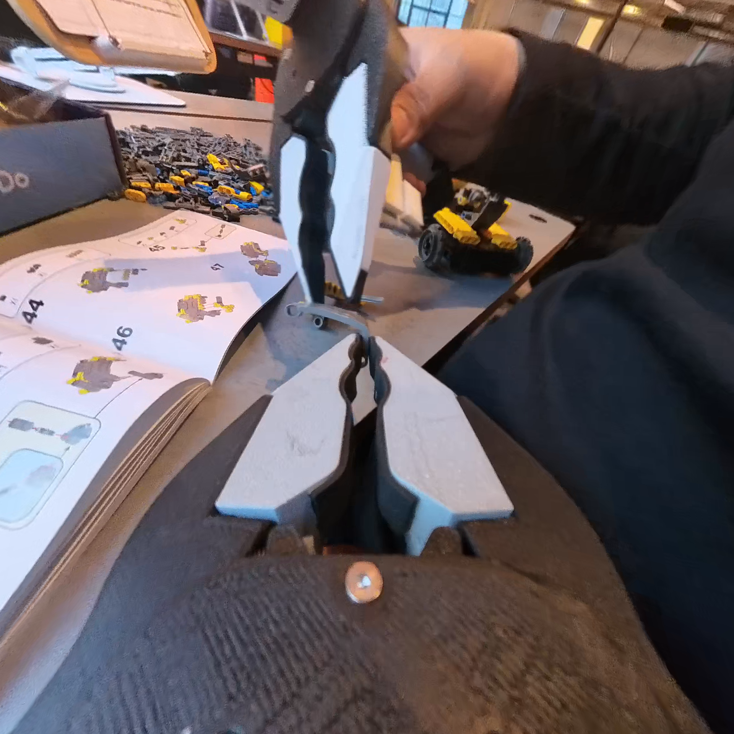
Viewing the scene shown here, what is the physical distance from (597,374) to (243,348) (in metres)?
0.182

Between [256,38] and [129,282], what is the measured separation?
2.285m

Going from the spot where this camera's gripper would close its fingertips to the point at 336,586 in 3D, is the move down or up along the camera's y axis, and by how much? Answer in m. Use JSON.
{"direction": "down", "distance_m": 0.050}

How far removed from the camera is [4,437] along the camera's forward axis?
9.9cm

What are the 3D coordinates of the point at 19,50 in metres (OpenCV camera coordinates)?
(-0.463, -0.421, 0.410)

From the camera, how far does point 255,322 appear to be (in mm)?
202

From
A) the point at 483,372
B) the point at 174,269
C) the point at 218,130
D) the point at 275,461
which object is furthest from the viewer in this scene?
the point at 218,130

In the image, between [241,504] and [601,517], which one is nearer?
[241,504]

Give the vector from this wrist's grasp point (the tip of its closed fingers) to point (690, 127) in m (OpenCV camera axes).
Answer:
(0.223, -0.150, 0.060)

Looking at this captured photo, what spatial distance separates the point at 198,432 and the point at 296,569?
111 millimetres

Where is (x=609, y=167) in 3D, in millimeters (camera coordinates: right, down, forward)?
(179, -147, 227)

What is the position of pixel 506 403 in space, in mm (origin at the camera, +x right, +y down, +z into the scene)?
(70, 18, 154)

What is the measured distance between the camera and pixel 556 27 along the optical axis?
4595mm

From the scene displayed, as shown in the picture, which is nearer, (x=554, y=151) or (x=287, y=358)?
(x=287, y=358)

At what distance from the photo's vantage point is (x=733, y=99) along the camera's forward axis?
207mm

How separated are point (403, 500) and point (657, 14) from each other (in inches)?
293.50

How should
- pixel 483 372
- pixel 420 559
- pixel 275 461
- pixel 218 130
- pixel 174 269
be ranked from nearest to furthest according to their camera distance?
pixel 420 559 → pixel 275 461 → pixel 483 372 → pixel 174 269 → pixel 218 130

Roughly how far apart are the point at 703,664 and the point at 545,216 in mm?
688

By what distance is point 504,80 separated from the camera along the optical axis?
185 mm

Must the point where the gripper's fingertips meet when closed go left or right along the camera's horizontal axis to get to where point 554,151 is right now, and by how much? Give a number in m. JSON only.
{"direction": "right", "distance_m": 0.133}

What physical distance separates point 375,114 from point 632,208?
0.251 m

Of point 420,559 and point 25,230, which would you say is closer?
point 420,559

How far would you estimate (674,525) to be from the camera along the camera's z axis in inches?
3.76

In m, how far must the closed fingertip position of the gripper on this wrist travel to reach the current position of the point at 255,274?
0.130

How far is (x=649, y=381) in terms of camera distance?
0.121 m

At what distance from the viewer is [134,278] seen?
18.3 centimetres

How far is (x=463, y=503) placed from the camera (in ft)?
0.215
